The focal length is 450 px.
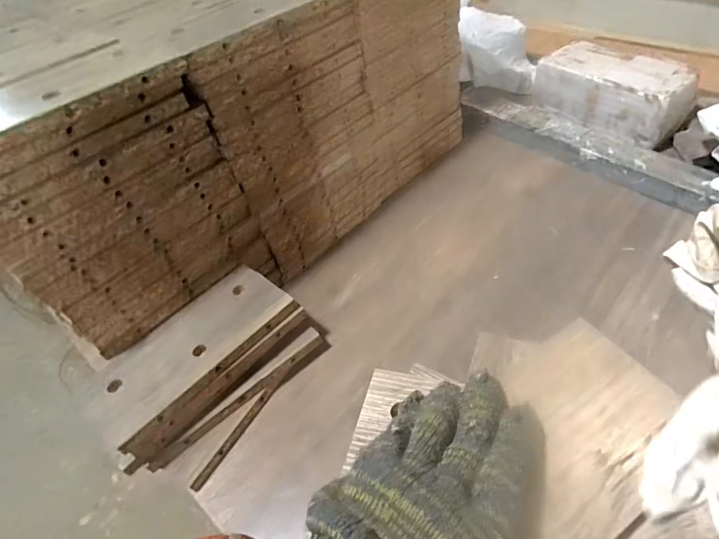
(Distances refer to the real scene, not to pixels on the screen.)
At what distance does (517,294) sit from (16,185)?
49.0cm

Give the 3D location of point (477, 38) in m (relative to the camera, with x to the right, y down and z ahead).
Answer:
(0.216, -0.420, 0.799)

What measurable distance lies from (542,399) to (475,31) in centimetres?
75.9

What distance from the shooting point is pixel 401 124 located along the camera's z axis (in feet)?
2.21

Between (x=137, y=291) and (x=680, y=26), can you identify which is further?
(x=680, y=26)

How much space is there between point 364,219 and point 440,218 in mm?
114

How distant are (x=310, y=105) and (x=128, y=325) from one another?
0.31 meters

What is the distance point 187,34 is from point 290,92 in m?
0.11

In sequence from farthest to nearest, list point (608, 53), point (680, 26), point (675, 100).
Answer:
point (680, 26) > point (608, 53) > point (675, 100)

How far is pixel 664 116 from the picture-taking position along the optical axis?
0.60 metres

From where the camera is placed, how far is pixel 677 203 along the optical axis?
579 millimetres

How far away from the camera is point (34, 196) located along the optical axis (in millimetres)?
379

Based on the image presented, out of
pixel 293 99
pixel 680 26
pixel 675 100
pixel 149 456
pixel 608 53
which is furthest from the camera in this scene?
pixel 680 26

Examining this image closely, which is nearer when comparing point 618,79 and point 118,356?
point 118,356

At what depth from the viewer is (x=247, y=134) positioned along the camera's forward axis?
18.96 inches

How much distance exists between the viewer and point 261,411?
0.49m

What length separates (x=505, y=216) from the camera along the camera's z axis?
62.9cm

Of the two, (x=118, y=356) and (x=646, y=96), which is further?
(x=646, y=96)

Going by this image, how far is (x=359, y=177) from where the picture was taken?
0.64m

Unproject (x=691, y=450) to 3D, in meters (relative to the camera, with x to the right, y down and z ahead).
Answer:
(0.154, 0.084, 0.195)

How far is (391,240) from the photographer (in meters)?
0.65

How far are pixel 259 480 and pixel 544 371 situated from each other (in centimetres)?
30.7

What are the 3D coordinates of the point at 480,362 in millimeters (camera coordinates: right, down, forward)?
(86, 65, 308)
